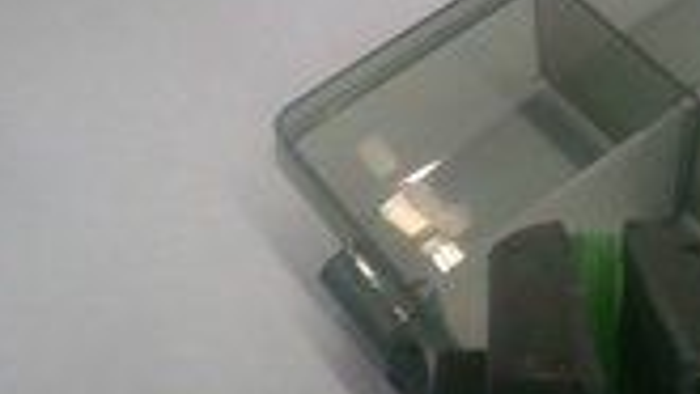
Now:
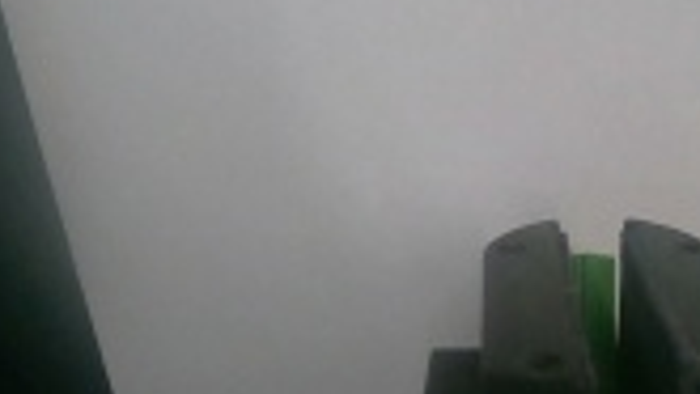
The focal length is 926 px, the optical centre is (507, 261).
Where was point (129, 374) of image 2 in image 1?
out of view
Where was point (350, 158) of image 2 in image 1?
out of view
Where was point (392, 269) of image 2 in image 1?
out of view
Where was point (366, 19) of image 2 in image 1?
out of view
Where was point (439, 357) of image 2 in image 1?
on the gripper
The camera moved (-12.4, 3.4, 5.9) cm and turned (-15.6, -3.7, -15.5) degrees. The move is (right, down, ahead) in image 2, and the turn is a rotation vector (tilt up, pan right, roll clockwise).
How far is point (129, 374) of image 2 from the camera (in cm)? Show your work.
Same point in image 1: out of view, so can't triangulate
Depth by eye ≈ 12.6 cm
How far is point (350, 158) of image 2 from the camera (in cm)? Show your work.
Same point in image 1: out of view, so can't triangulate
Depth by eye ≈ 13.2 cm
